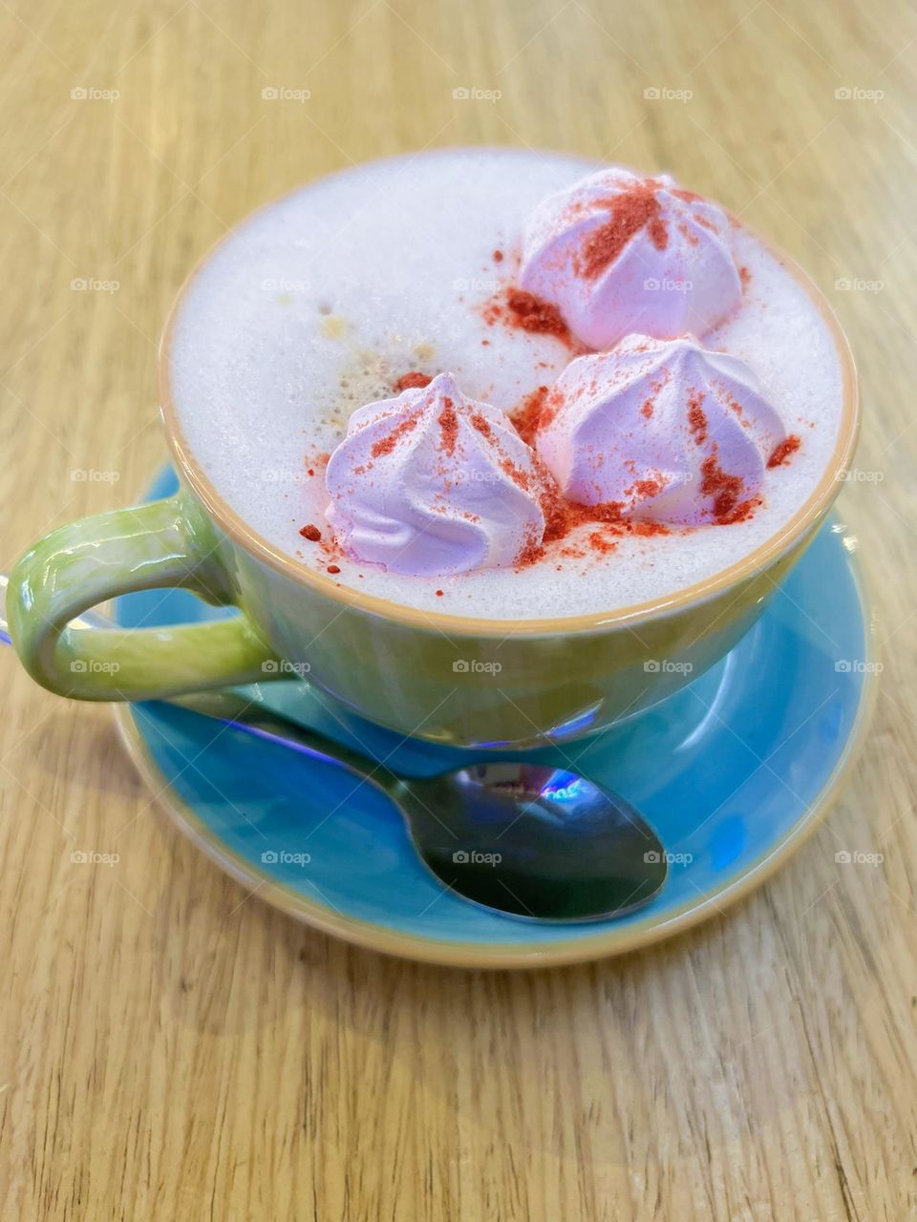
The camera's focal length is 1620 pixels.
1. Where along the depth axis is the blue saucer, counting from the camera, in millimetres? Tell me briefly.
Around 296 millimeters.
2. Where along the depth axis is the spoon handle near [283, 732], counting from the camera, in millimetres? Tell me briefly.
Around 297 millimeters.
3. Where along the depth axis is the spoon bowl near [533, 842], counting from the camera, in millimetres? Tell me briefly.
Around 281 millimeters.
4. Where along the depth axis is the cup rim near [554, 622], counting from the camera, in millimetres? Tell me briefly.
Around 244 millimeters.
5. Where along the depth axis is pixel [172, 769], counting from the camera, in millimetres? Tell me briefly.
Around 288 millimeters.
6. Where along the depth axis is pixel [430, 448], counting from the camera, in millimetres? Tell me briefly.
Around 262 millimeters.
